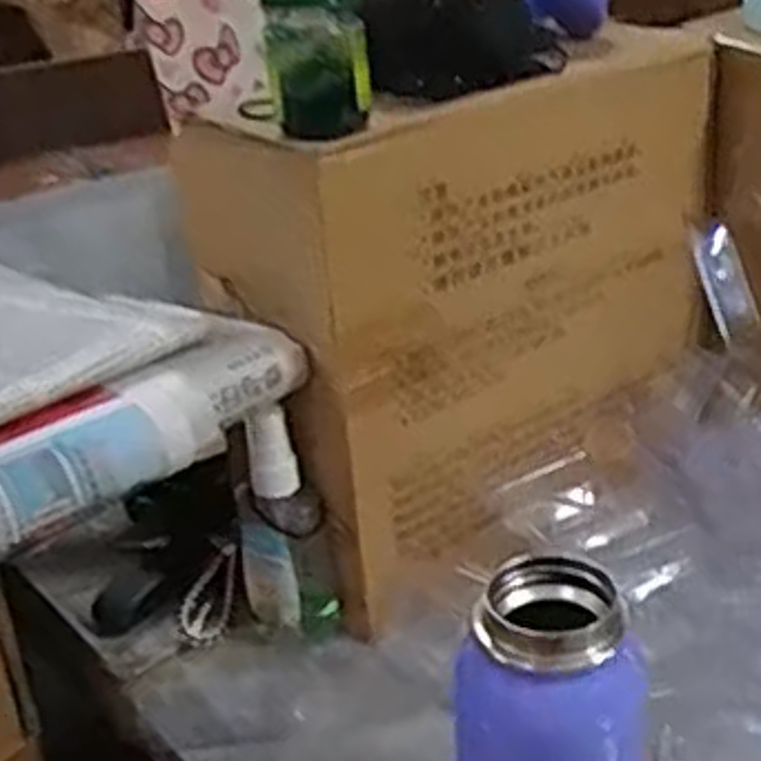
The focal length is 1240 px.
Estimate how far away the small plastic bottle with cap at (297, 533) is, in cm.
62.2
